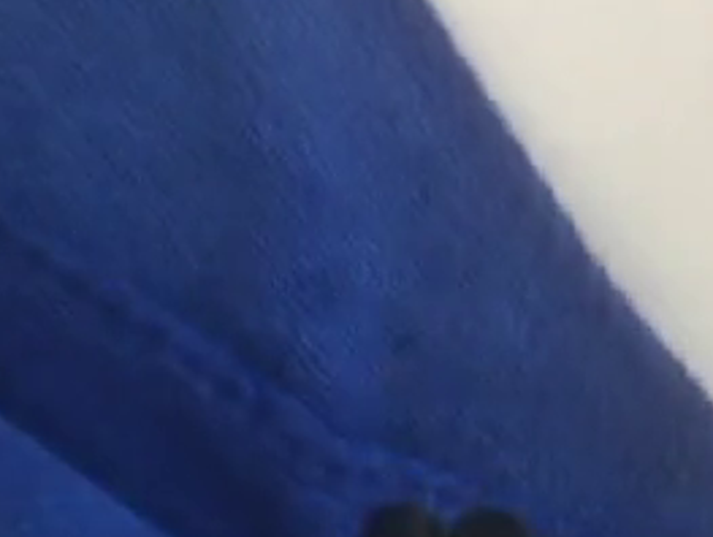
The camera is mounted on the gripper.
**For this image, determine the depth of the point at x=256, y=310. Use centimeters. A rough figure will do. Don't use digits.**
Fifteen centimetres

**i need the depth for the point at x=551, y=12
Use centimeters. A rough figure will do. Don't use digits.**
Fourteen centimetres

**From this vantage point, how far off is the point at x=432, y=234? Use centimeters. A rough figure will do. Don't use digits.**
Fifteen centimetres

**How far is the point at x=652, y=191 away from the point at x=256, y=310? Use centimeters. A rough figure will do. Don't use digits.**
Five centimetres

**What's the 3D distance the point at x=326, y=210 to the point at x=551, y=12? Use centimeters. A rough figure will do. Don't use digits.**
Three centimetres

